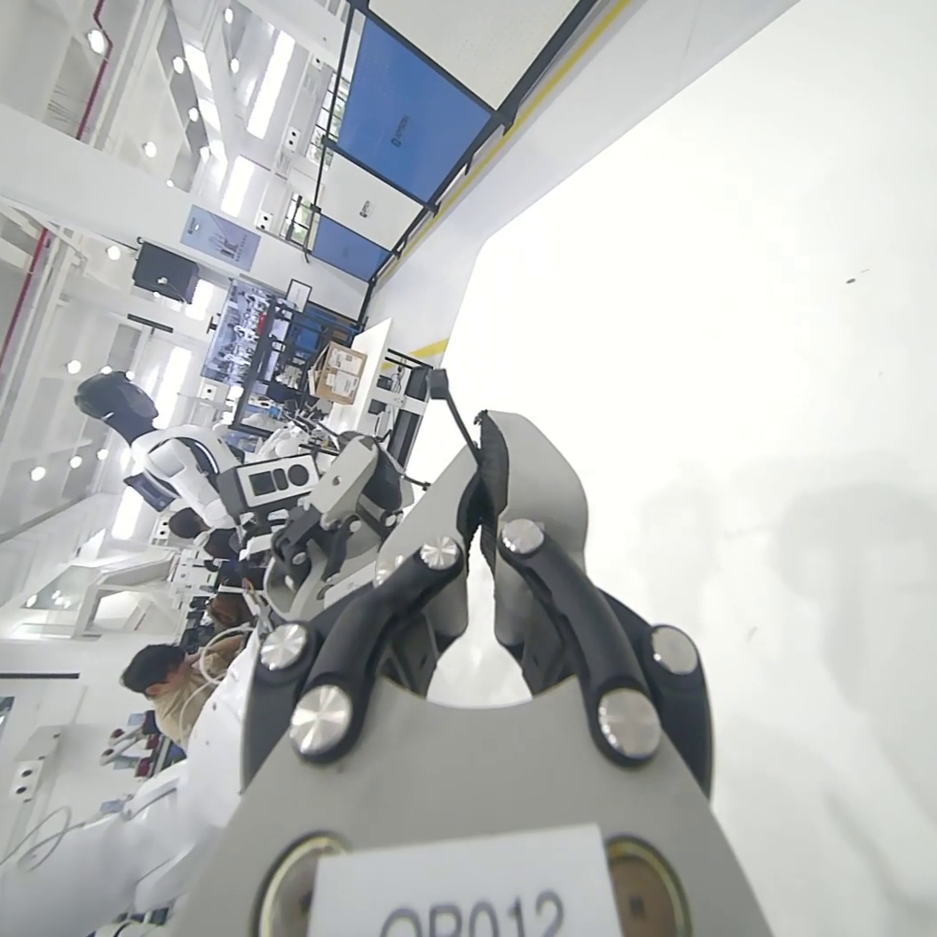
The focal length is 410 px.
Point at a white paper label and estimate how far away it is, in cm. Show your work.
Pixel: (543, 883)
Edge pixels: (316, 881), (610, 881)
Size in the image = 610 - 316 = 294 px
Real size ~ 3.2 cm
Distance = focal length * real size / size in the image = 410 * 3.2 / 294 = 4.5 cm
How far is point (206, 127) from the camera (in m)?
4.436
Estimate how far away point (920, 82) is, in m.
0.197
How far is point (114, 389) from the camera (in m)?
1.392
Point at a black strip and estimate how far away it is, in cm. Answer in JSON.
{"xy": [46, 678], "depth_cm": 399.3}
